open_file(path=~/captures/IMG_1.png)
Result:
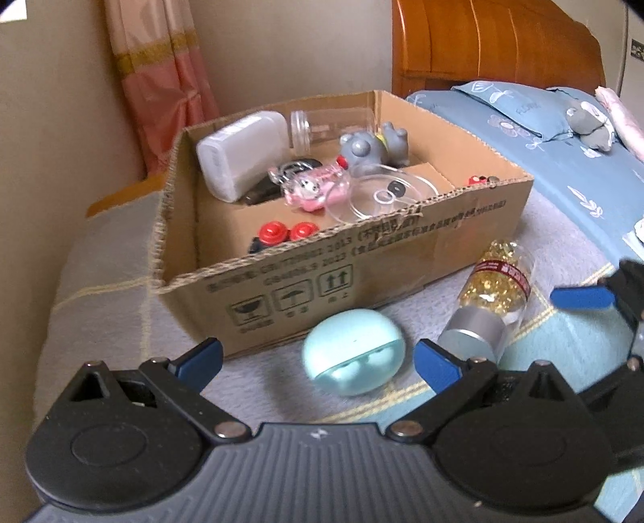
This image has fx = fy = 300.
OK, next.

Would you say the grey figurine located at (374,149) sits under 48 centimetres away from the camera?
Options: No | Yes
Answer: Yes
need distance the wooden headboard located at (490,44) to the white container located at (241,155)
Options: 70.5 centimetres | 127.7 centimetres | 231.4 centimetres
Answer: 127.7 centimetres
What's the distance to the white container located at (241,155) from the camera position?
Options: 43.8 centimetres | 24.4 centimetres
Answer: 24.4 centimetres
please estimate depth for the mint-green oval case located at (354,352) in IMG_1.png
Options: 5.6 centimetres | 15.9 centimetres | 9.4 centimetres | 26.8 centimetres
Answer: 15.9 centimetres
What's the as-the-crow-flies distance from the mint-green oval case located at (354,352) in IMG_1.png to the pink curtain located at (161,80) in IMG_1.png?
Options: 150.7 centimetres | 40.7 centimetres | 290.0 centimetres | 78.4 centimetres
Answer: 78.4 centimetres
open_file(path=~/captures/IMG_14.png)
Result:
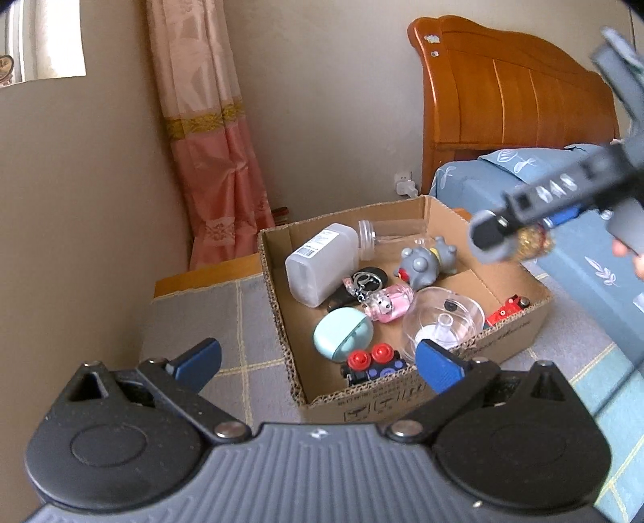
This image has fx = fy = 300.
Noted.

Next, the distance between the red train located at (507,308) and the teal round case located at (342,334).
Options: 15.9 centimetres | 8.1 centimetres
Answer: 15.9 centimetres
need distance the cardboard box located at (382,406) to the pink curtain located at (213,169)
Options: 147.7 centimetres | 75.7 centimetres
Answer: 75.7 centimetres
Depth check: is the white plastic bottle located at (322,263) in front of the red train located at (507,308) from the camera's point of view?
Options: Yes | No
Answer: No
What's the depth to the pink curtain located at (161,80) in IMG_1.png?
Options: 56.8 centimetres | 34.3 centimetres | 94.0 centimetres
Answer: 56.8 centimetres
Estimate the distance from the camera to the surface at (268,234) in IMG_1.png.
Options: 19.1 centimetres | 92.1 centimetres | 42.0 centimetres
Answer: 19.1 centimetres
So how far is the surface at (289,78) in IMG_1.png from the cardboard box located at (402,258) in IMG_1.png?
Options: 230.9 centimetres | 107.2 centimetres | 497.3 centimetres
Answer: 107.2 centimetres
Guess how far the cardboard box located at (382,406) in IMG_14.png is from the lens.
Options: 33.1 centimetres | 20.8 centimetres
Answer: 20.8 centimetres
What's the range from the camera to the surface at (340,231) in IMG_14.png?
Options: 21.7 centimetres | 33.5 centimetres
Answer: 33.5 centimetres
